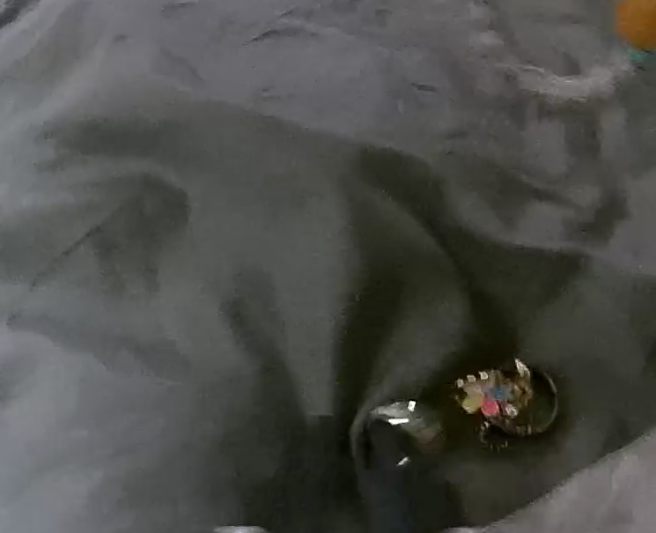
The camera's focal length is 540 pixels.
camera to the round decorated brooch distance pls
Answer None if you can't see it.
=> about 126 mm
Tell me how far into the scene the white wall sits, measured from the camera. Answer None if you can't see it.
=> None
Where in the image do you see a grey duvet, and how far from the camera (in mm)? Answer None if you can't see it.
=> <151, 146>, 151 mm
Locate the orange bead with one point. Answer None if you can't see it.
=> <648, 5>
